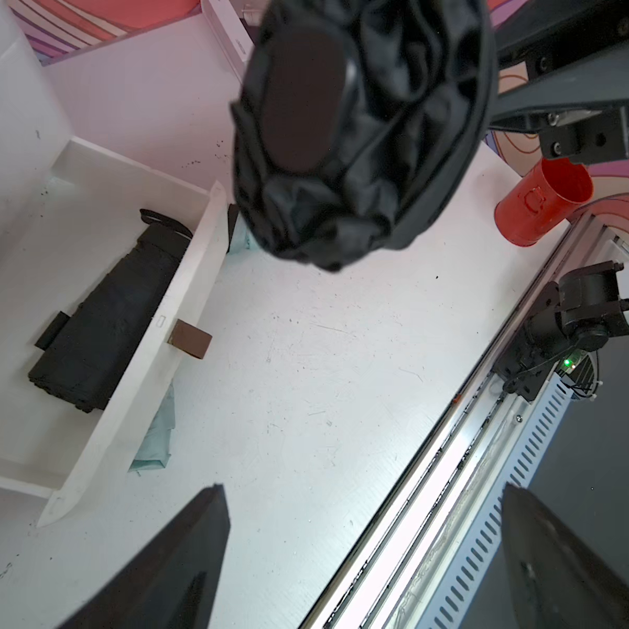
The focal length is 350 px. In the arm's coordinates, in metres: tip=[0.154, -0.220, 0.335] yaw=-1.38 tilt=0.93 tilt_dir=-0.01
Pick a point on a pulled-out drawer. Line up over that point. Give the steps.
Pulled-out drawer: pixel (117, 414)
Spot straight below the gripper: (283, 490)
Offset right in the picture ≈ -0.125 m
Offset up in the picture ≈ 0.047 m
Picture right, in the arm's axes = (cos(yaw), sin(yaw)) = (cos(-1.38), sin(-1.38)) = (0.190, -0.982)
Picture up, in the arm's axes = (-sin(yaw), cos(yaw)) = (0.982, 0.190)
Move = offset right * picture right + offset up * picture up = -0.125 * (0.190, -0.982) + 0.047 * (0.982, 0.190) = (0.022, 0.132) m
Goal = tip + move = (0.154, -0.220) + (0.022, 0.132) = (0.176, -0.088) m
Length of the move = sqrt(0.022^2 + 0.132^2) = 0.134 m
Lined up before the move (within 0.02 m)? 0.134 >= 0.02, so no
